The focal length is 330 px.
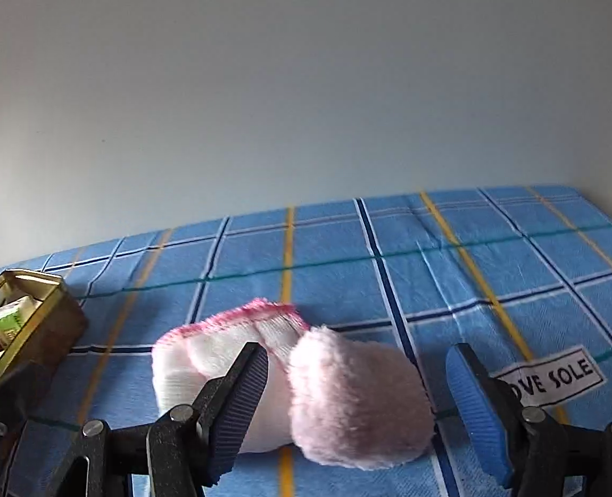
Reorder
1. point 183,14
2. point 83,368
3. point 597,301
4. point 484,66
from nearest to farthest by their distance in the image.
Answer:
point 597,301 → point 83,368 → point 183,14 → point 484,66

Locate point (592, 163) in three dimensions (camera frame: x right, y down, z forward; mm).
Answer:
(427, -140, 343)

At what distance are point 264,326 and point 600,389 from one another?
0.709 feet

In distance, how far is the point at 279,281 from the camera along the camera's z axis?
10.73 inches

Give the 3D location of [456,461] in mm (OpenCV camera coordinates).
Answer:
(70, 106, 123)

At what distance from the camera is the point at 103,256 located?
36.9 cm

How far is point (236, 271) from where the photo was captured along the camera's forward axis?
0.29 m

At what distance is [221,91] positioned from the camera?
1.043 ft

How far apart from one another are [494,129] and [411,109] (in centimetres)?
11.3

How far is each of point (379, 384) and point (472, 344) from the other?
90 mm

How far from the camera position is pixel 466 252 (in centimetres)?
26.6

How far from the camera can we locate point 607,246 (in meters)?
0.23

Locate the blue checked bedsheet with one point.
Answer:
(458, 284)

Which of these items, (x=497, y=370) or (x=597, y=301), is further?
(x=597, y=301)

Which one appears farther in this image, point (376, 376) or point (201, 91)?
point (201, 91)

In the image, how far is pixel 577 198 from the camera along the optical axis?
0.33 metres

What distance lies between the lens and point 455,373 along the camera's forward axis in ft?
0.33
